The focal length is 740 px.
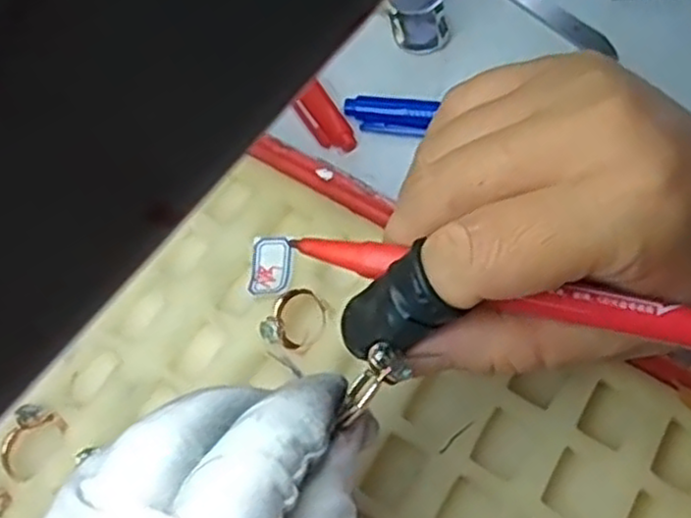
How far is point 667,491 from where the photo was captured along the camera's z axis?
8.45 inches

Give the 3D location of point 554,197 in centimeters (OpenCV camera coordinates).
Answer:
(4.5, -1.3, 15.3)

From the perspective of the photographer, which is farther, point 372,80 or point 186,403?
point 372,80

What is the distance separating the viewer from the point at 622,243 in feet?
0.478

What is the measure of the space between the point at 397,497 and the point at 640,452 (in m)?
0.077

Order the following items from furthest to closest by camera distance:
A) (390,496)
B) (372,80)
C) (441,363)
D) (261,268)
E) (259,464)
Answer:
(372,80) → (261,268) → (390,496) → (441,363) → (259,464)

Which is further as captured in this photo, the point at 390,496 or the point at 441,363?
the point at 390,496

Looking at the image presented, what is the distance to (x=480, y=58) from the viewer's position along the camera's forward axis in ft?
1.011

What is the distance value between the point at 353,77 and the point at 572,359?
175mm

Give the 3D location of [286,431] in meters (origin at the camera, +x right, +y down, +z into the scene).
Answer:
(-0.012, 0.036, 0.159)

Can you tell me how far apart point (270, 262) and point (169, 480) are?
114 millimetres

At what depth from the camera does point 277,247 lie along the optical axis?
25.9 cm

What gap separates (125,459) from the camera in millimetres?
156

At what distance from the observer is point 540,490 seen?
22.3 centimetres

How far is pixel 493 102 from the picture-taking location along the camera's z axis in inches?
7.28

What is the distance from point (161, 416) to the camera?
16.2 centimetres

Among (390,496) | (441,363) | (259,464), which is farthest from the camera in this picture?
(390,496)

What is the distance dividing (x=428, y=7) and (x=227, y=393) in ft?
0.599

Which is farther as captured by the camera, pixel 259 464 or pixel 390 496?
pixel 390 496

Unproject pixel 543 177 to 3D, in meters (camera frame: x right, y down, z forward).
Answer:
(0.044, -0.018, 0.158)

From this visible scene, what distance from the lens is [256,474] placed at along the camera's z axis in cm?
14.9

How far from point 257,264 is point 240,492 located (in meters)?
0.121

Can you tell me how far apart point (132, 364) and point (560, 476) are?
142mm
